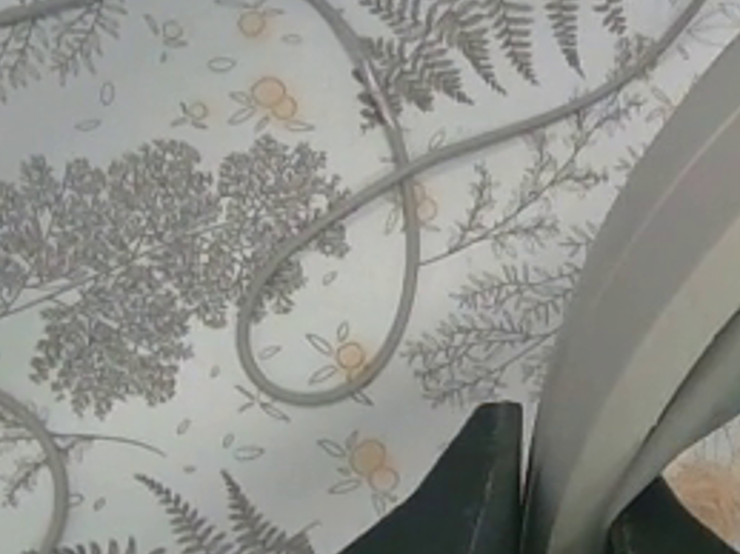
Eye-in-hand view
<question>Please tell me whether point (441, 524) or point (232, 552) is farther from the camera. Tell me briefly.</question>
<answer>point (232, 552)</answer>
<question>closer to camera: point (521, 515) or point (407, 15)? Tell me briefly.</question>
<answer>The nearer one is point (521, 515).</answer>
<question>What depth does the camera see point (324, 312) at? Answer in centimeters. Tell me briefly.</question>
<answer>About 40.4 centimetres from the camera.</answer>
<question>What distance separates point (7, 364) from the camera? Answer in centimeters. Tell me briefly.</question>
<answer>Close to 39.5 centimetres.</answer>
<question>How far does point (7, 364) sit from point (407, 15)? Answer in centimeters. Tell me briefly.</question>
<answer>It comes to 18.0 centimetres.</answer>
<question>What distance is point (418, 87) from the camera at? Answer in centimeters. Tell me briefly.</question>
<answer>I'd estimate 40.7 centimetres.</answer>
